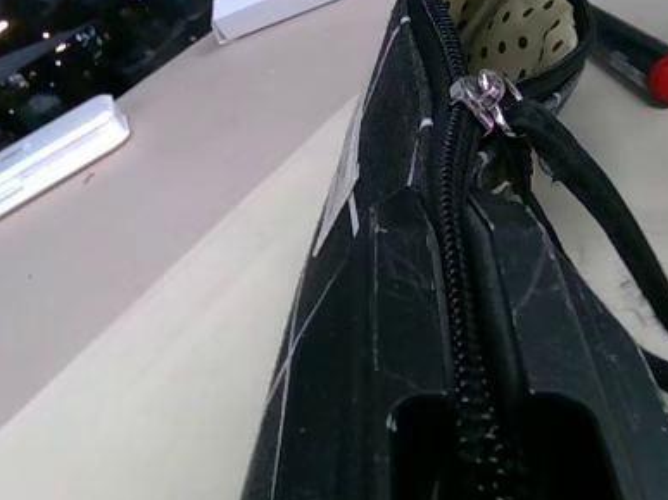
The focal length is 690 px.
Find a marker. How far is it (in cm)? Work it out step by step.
Location: (655, 69)
Edge pixels: (628, 83), (652, 37)
Span in pixels = √((652 − 628)² + (83 − 37)²) = 52 px
Actual span ≈ 1.8 cm
Distance = focal length × actual span / span in pixels = 690 × 1.8 / 52 = 23.9 cm
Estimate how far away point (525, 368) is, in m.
0.063
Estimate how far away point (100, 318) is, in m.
0.301
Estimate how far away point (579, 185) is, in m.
0.116
